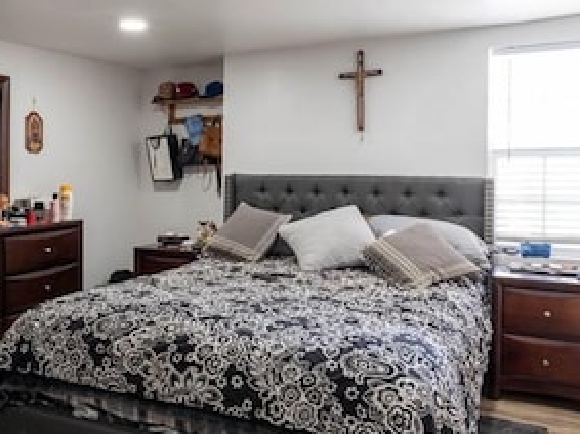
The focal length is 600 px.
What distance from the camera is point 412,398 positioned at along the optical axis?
188 cm

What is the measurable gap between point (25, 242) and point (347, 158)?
2.36 meters

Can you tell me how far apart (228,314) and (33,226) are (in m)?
2.20

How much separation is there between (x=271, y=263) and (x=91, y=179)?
83.0 inches

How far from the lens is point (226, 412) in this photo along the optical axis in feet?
6.81

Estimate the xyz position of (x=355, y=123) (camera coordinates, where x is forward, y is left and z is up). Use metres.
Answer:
(4.47, -0.46, 0.69)

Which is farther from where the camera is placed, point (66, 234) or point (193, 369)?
point (66, 234)

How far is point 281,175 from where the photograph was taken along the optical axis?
4681 millimetres

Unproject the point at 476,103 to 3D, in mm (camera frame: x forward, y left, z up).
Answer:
(4147, -1215, 767)

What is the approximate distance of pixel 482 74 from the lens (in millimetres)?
4119

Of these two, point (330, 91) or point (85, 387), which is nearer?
point (85, 387)

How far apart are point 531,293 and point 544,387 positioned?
53 centimetres

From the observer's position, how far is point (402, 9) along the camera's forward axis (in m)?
3.57

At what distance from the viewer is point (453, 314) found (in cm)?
276

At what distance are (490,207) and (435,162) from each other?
1.53 feet

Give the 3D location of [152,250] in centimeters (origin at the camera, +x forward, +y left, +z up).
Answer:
(452, 107, -25)

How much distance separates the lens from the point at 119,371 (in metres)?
2.22

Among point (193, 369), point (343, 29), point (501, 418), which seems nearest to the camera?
point (193, 369)

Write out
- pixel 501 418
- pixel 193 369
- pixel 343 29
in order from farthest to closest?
pixel 343 29 > pixel 501 418 > pixel 193 369

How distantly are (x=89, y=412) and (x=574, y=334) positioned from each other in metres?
2.61

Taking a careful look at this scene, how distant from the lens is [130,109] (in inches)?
214

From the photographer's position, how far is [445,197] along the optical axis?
4.18m

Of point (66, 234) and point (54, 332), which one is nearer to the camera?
point (54, 332)
